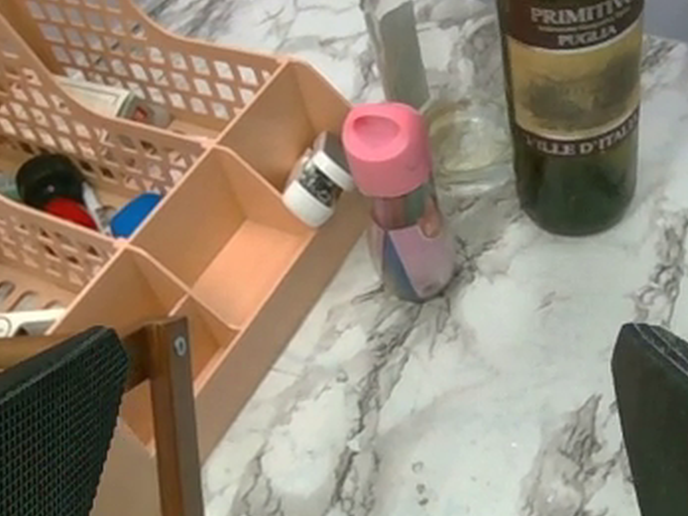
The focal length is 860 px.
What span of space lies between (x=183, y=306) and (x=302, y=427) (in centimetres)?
9.2

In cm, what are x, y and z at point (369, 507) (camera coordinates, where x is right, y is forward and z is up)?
(1.4, 43.4, -12.5)

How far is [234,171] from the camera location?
1.672 feet

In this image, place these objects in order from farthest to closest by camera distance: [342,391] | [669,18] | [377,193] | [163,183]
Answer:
[669,18]
[163,183]
[342,391]
[377,193]

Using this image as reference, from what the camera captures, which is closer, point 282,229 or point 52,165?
point 282,229

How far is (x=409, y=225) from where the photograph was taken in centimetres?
45.8

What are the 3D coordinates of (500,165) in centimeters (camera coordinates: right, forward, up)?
(9.9, 53.1, 5.8)

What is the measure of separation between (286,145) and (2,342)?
0.263 metres

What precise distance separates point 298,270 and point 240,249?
0.163ft

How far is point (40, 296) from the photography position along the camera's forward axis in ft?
1.880

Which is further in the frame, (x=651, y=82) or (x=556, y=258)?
(x=651, y=82)

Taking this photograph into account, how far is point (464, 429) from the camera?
0.449 metres

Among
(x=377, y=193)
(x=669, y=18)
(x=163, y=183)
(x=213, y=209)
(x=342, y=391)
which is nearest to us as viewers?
(x=377, y=193)

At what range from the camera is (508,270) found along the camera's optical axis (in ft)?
1.664

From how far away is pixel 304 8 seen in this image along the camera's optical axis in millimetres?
733

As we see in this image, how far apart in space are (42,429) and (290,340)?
392 millimetres

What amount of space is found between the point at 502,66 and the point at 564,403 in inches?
7.54

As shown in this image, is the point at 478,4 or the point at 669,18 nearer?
the point at 478,4

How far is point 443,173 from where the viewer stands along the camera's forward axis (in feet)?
1.742

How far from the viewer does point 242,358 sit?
18.80 inches

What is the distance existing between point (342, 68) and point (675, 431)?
1.901ft

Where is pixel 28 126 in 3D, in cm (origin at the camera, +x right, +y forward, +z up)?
(-22.0, 61.7, 9.3)

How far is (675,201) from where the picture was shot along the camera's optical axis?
51.2 cm
